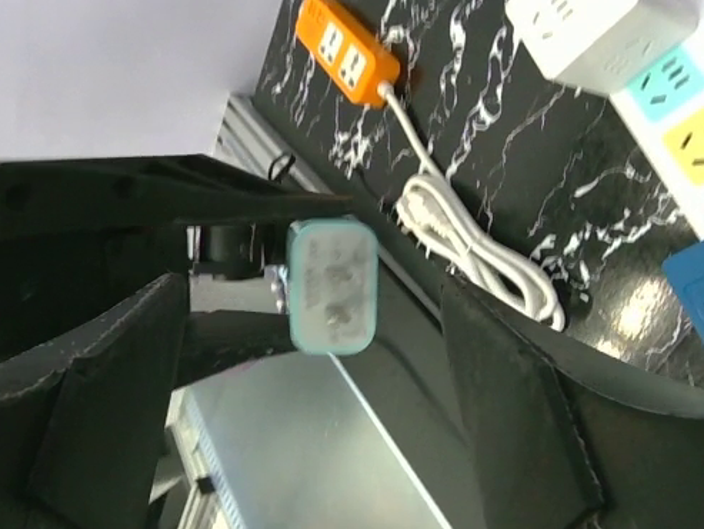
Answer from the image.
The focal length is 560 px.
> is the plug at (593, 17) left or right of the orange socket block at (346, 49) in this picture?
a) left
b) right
b) right
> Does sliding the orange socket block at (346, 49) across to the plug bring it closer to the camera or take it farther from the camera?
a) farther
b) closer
b) closer
